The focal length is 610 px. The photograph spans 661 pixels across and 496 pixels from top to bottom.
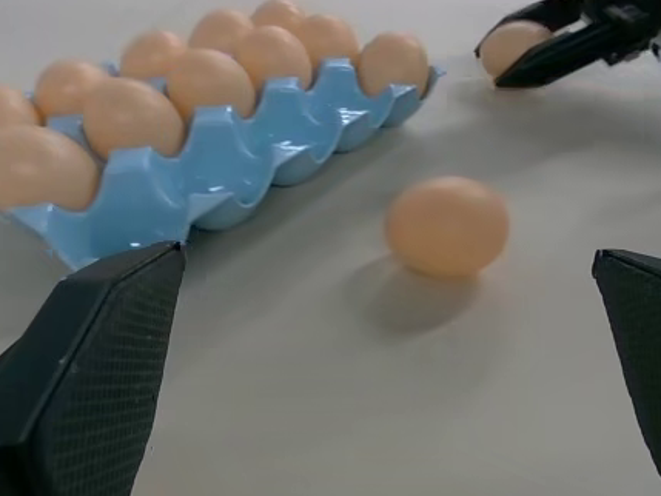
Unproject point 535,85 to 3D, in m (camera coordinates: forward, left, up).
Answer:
(0.373, -0.128, 0.102)

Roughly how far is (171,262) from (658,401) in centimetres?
7.4

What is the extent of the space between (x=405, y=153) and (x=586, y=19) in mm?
161

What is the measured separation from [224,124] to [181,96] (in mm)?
33

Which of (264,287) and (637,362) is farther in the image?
(264,287)

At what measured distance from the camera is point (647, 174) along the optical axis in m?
0.314

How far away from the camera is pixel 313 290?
23.8 centimetres

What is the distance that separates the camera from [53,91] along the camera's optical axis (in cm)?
26.9

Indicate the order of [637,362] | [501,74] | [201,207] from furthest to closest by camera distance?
1. [501,74]
2. [201,207]
3. [637,362]

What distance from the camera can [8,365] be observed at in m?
0.065

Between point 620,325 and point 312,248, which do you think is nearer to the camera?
point 620,325

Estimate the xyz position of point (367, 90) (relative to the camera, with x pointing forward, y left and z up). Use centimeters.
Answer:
(32.3, -2.0, 8.5)

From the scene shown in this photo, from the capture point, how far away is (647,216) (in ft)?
0.929

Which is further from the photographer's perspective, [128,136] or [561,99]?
[561,99]

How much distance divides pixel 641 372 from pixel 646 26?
1.054 ft

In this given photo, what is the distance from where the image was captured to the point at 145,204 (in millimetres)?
228

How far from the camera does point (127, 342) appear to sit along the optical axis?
3.08 inches

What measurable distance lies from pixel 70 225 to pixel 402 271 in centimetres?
12.6

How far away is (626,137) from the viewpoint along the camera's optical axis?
1.134ft

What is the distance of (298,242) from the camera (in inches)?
10.34

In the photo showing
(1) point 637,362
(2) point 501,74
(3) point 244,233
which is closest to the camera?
(1) point 637,362

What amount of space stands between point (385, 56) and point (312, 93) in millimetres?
50

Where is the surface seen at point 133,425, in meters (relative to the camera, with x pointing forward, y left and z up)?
(0.081, 0.026, -0.023)
